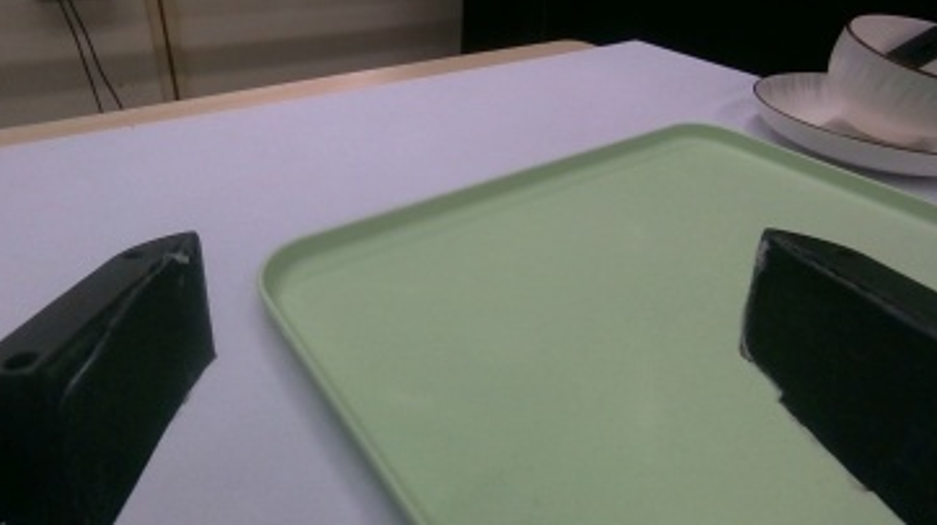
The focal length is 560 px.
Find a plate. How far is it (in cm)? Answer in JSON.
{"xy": [798, 99], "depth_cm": 48.2}
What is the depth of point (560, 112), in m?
0.490
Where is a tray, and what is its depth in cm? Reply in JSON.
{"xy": [511, 316], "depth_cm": 25.5}
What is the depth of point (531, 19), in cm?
126.4
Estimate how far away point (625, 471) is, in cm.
19.1
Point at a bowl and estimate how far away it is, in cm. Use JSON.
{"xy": [902, 99], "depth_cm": 40.3}
